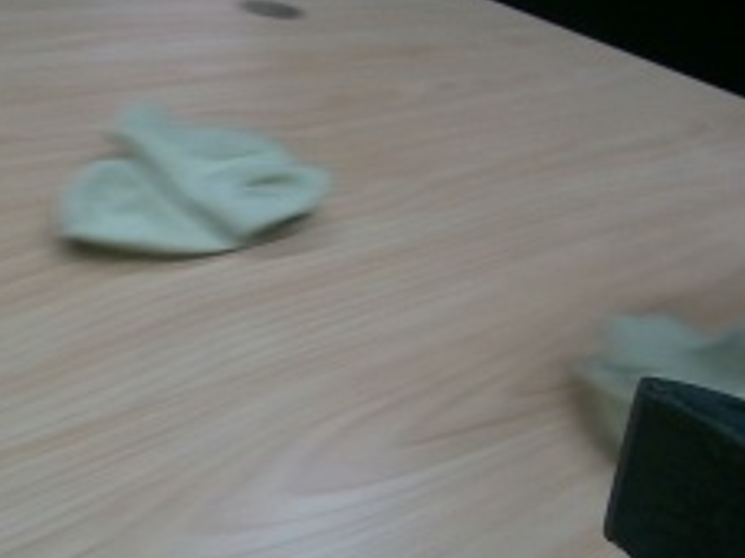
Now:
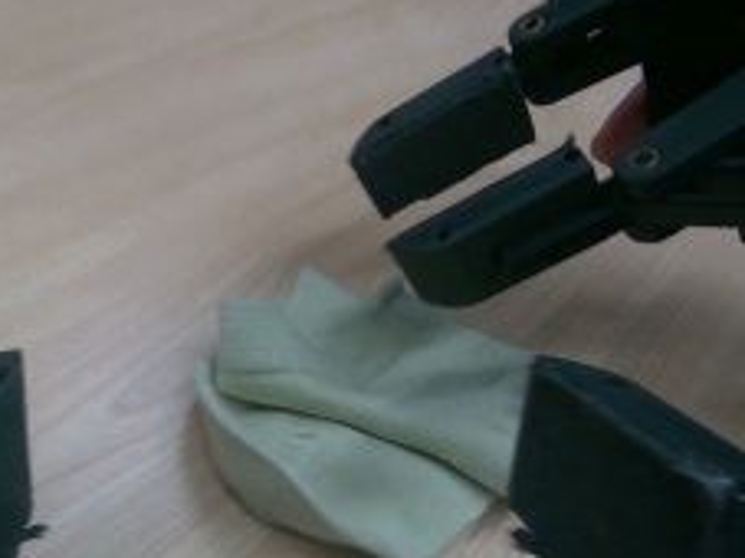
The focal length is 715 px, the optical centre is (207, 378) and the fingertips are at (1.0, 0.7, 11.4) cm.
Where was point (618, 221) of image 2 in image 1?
out of view
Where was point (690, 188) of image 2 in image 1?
out of view
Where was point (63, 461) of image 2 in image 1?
[483, 417]
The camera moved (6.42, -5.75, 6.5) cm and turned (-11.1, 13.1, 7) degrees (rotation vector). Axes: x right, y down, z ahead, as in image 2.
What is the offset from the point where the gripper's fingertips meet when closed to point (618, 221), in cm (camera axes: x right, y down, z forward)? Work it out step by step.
In image 1: out of view, so can't triangulate
Depth ≈ 13.6 cm
Right of the camera = (x − centre x) × depth ÷ focal length = (618 − 207) × 13.6 ÷ 715 = 7.8 cm
Down from the camera = (y − centre y) × depth ÷ focal length = (221 − 378) × 13.6 ÷ 715 = -3.0 cm
Offset = (right, down, depth) − fingertips = (7.8, -3.0, 13.6) − (1.0, 0.7, 11.4) = (6.8, -3.7, 2.2) cm
Between the fingers? no
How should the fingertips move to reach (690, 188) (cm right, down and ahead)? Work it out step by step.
In image 1: out of view, so can't triangulate
Depth ≈ 12.5 cm
Right of the camera ≈ 8.6 cm
Down from the camera ≈ -3.4 cm
Offset = (right, down, depth) − fingertips = (8.6, -3.4, 12.5) − (1.0, 0.7, 11.4) = (7.6, -4.1, 1.1) cm
Between the fingers? no
